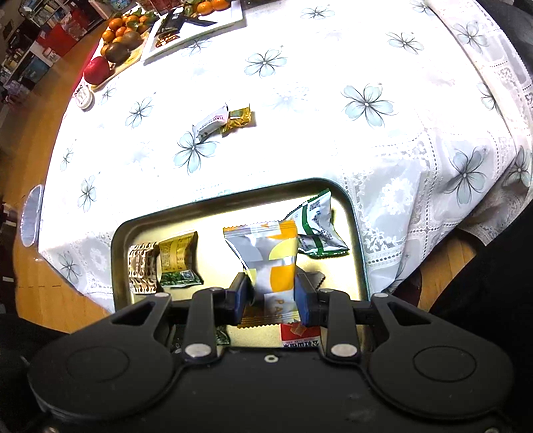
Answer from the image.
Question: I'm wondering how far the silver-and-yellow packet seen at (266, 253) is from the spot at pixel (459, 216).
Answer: Roughly 28.0 cm.

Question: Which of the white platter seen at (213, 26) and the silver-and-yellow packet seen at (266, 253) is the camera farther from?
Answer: I think the white platter.

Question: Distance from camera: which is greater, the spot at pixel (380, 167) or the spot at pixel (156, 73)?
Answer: Probably the spot at pixel (156, 73).

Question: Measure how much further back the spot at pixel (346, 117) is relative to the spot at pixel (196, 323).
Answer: 22.7 cm farther.

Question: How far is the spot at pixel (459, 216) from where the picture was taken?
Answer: The camera is 26.6 cm from the spot at pixel (459, 216).

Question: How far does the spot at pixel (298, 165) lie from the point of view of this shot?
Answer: Looks like 29.6 cm.

